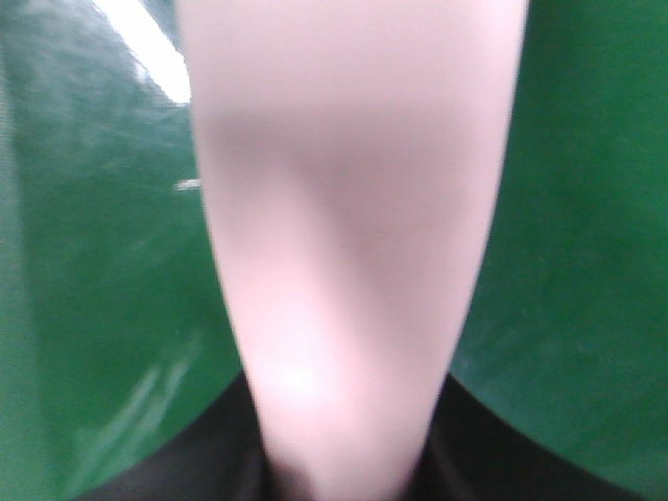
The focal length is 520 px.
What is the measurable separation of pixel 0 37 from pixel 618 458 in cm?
26.4

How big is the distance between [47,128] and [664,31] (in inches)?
7.61

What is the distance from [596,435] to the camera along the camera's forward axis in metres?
0.203

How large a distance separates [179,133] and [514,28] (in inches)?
4.13

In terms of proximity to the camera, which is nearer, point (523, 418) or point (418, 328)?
point (418, 328)

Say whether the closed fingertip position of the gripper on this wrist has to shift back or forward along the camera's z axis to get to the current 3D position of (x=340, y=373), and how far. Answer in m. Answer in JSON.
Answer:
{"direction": "back", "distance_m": 0.029}

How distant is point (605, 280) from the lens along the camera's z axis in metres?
0.183

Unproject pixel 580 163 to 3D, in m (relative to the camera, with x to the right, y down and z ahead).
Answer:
(0.080, -0.023, 0.170)

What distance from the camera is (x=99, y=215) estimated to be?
0.563ft

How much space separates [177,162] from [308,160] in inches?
4.30

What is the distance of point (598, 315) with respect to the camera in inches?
7.39

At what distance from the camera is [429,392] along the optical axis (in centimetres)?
8.3

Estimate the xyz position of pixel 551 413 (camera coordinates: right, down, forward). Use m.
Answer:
(0.083, 0.069, 0.200)

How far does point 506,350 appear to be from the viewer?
19.0 cm

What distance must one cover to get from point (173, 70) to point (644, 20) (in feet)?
0.473

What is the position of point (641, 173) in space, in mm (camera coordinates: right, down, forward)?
(101, -20, 172)

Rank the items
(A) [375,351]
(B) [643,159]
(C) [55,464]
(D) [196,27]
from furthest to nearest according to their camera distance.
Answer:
(C) [55,464] → (B) [643,159] → (A) [375,351] → (D) [196,27]

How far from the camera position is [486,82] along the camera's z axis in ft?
0.298

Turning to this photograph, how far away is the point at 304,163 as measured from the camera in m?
0.070

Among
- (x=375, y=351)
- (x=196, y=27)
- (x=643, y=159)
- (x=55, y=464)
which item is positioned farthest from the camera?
(x=55, y=464)

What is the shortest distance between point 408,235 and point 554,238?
0.122 metres

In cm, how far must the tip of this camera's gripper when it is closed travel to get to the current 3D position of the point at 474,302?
7.9

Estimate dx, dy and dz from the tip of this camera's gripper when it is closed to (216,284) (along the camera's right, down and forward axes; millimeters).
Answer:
(-41, -12, 60)

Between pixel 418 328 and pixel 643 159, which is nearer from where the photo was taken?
pixel 418 328

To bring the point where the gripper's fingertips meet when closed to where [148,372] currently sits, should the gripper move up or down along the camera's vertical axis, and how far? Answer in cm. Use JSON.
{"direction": "down", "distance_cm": 2.0}

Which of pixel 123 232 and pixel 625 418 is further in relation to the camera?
pixel 625 418

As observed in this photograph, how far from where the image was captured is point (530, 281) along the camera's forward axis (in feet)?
0.596
